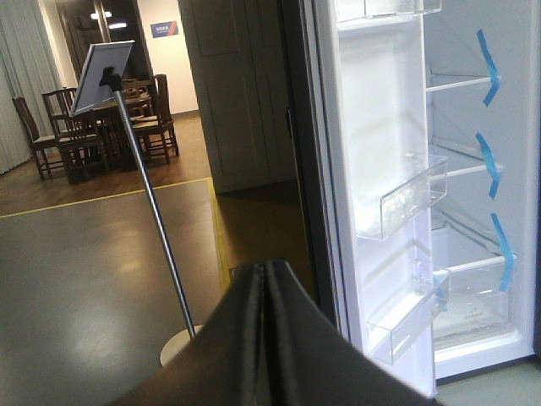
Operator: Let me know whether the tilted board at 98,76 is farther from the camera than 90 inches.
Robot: No
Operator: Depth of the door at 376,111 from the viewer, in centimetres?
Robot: Approximately 84.0 centimetres
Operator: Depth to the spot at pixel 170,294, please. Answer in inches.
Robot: Approximately 81.4 inches
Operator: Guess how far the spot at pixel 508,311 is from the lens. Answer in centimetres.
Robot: Approximately 128.5 centimetres
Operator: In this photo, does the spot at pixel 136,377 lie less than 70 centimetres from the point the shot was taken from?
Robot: No
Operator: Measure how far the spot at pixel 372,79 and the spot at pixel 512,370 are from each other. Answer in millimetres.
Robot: Approximately 1036 millimetres
